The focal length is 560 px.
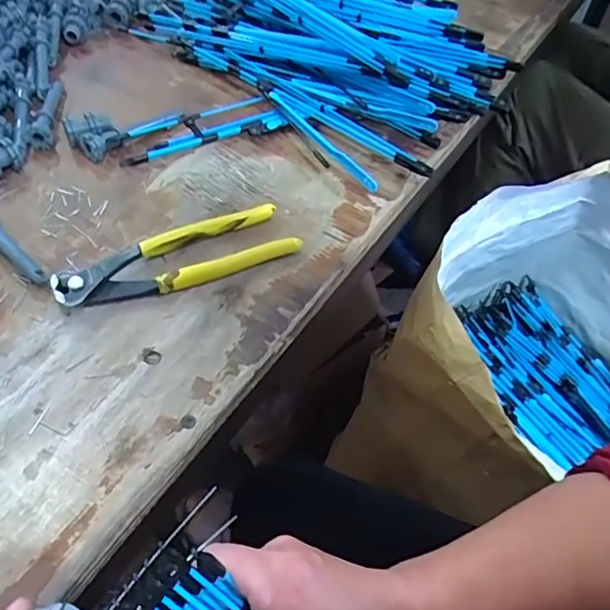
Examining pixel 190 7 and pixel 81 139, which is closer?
pixel 81 139

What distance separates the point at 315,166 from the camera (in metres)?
0.473

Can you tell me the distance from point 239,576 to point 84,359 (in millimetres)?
165

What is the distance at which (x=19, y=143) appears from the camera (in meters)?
0.455

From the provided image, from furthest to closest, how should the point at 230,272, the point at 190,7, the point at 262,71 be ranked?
the point at 190,7 > the point at 262,71 > the point at 230,272

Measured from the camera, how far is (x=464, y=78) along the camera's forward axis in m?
0.513

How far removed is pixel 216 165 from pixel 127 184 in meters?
0.075

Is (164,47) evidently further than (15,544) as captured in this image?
Yes

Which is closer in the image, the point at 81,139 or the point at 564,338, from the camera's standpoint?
the point at 81,139

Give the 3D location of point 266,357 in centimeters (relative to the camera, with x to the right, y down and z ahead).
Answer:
(-2.4, 3.3, 34.9)

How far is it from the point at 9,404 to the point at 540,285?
0.665 m

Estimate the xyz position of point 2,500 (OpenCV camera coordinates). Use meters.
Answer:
(-0.153, 0.099, 0.283)

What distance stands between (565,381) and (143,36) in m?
0.642

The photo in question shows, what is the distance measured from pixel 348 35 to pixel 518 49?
0.257m

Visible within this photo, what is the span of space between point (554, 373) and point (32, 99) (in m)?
0.660

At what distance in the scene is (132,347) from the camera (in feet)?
1.138

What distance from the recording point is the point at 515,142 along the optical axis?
79.0 cm

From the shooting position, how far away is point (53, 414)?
1.032ft

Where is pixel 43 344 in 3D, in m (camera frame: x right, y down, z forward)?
(-0.161, 0.024, 0.344)

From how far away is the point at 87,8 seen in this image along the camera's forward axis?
1.952ft

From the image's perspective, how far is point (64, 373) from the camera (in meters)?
0.331

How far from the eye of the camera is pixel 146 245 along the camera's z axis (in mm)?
381

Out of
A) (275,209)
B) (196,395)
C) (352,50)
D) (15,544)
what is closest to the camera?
(15,544)
